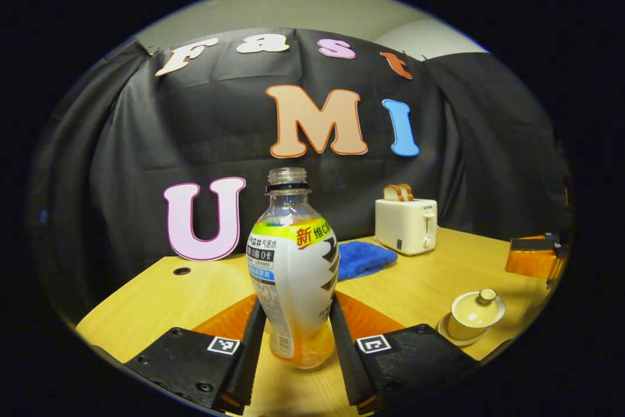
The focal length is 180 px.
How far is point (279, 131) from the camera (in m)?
0.51
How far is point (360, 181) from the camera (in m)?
0.58
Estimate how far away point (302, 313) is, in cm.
9.5
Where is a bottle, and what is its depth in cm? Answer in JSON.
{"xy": [291, 244], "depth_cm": 8.8}
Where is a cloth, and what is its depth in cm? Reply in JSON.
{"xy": [363, 259], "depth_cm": 36.2}
